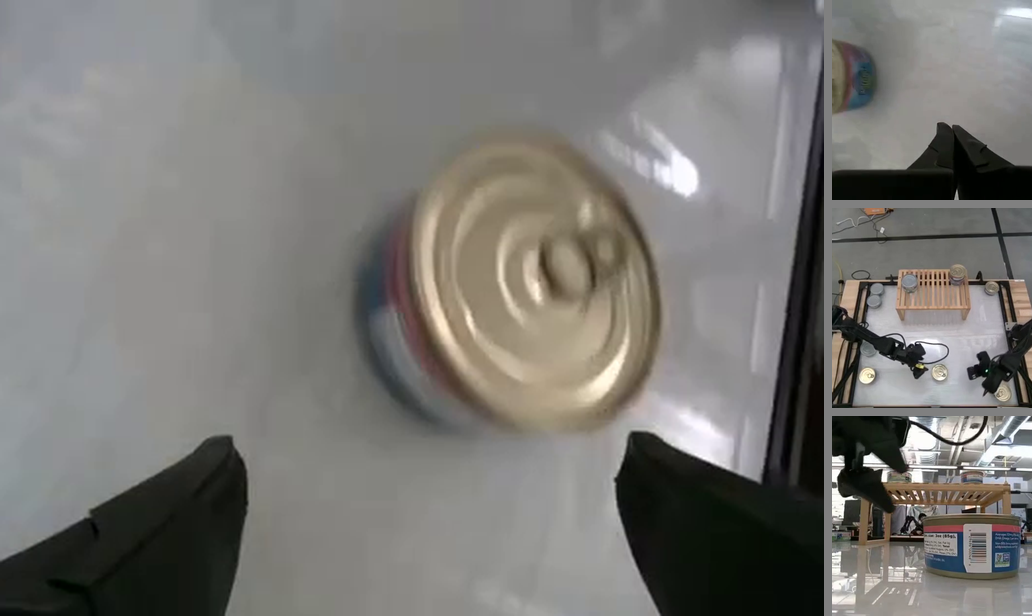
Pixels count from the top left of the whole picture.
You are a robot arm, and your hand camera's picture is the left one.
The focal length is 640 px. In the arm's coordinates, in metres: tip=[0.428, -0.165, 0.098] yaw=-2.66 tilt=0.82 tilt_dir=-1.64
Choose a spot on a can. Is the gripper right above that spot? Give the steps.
Can: at (525, 284)
Where the gripper would land: (276, 505)
Gap right in the picture ≈ 0.049 m
Gap up in the picture ≈ 0.055 m
Picture right, in the arm's axes = (cos(yaw), sin(yaw)) = (cos(-2.66), sin(-2.66)) = (-0.886, -0.463)
Picture up, in the arm's axes = (-sin(yaw), cos(yaw)) = (0.463, -0.886)
Move = gap right × picture right + gap up × picture up = 0.049 × (-0.886, -0.463) + 0.055 × (0.463, -0.886) = (-0.018, -0.071) m
Goal = tip + move = (0.428, -0.165) + (-0.018, -0.071) = (0.410, -0.236) m
Distance to move = √((-0.018)² + (-0.071)²) = 0.073 m
Lined up (within 0.02 m)? 0.073 ≥ 0.02, so no
